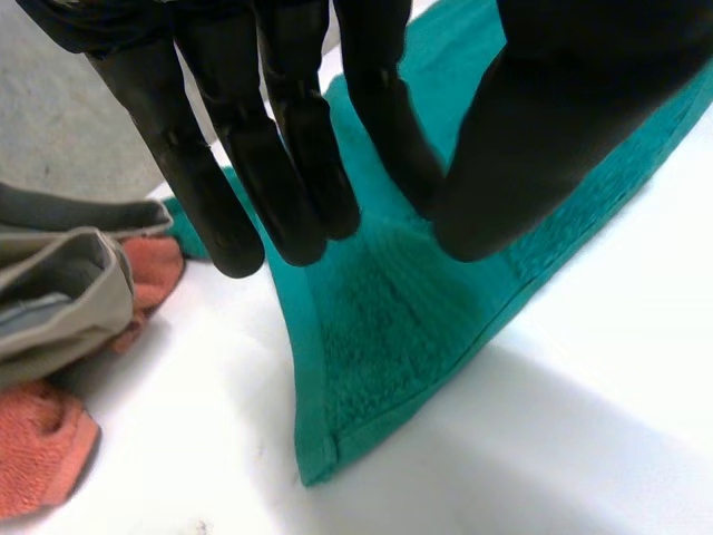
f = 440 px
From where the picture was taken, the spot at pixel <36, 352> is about 9.2 inches away.
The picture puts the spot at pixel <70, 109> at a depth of 22.7 inches.
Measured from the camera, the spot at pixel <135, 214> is 12.5 inches away.
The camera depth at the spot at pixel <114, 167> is 24.4 inches.
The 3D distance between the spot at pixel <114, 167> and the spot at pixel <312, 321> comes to 21.7 inches.
